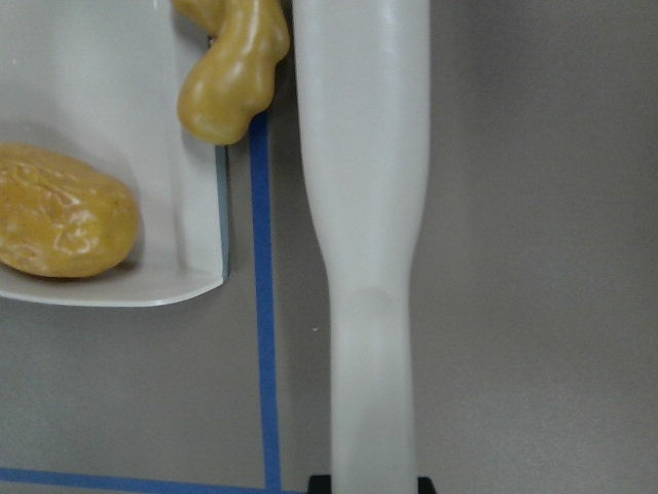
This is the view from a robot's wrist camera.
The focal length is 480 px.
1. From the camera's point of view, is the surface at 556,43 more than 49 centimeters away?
no
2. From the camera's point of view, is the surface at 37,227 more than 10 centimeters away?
yes
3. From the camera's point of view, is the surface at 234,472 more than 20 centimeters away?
yes
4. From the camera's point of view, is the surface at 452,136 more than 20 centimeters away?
yes
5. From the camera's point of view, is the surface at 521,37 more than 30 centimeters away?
no
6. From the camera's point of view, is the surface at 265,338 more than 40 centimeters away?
no
